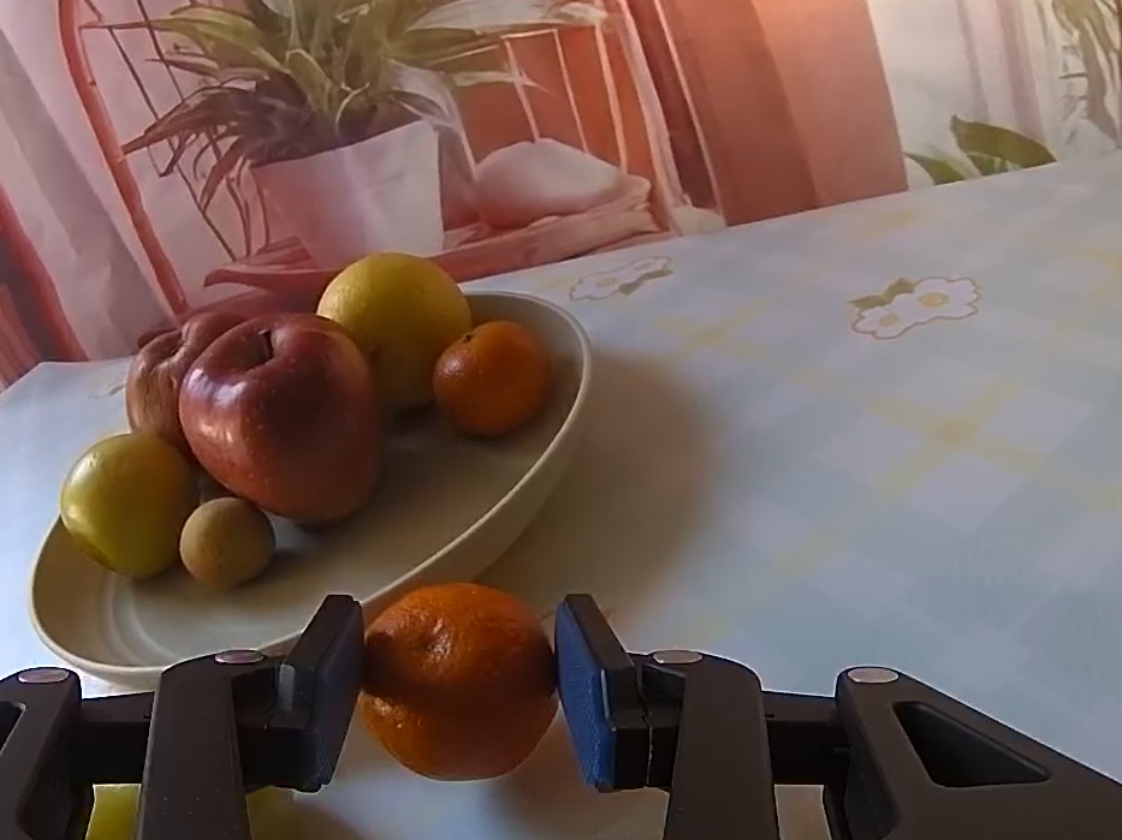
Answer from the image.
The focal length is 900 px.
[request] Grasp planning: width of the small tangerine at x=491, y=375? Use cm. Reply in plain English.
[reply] The span of the small tangerine at x=491, y=375 from edge to edge is 3.8 cm.
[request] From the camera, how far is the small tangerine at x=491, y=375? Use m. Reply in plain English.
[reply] Looking through the camera, the small tangerine at x=491, y=375 is about 0.270 m away.
